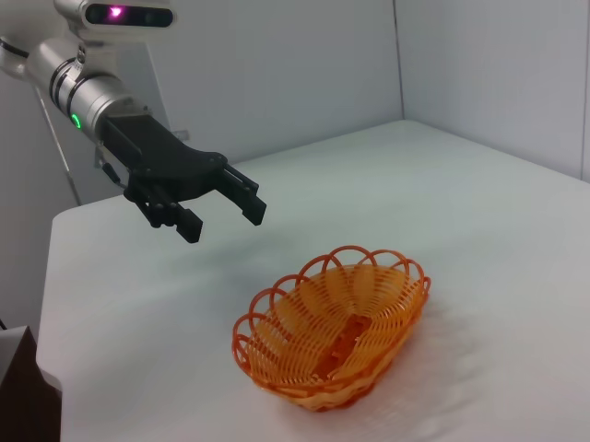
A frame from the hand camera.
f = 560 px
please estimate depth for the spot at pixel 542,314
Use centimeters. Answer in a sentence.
The z-distance from the camera to the spot at pixel 542,314 is 42.6 centimeters.
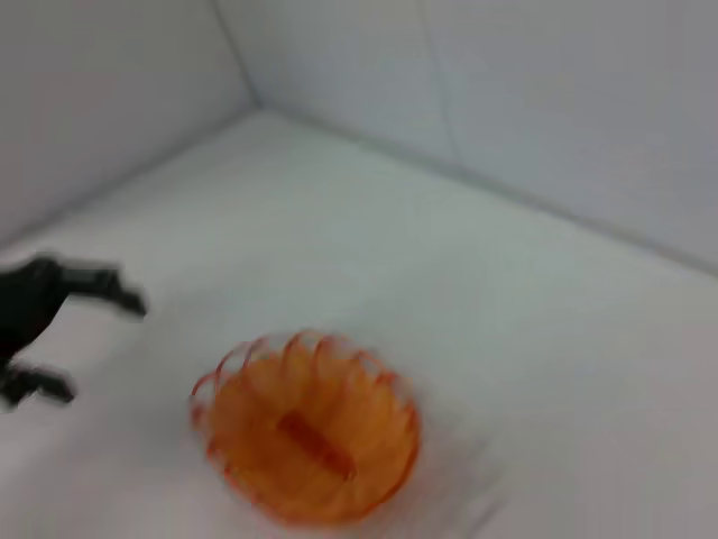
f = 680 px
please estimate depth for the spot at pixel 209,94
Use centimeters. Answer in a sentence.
The z-distance from the camera to the spot at pixel 209,94 is 88.6 centimeters.
